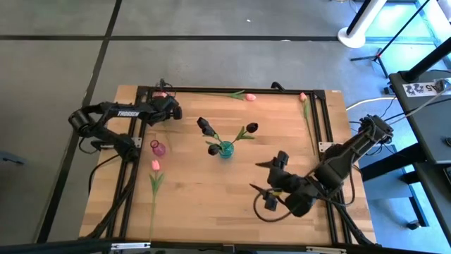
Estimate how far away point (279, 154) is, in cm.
69.5
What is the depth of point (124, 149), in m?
0.911
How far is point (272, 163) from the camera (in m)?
0.696
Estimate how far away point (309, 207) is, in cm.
54.5
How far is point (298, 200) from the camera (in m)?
0.557
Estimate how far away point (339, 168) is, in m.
0.586
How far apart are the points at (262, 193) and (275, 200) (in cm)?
4.2
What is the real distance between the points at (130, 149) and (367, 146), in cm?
84.6
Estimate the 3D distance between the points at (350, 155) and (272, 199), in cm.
24.6
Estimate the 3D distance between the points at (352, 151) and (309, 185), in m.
0.152
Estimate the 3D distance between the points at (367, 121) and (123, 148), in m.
0.877
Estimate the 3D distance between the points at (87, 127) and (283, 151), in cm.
60.8
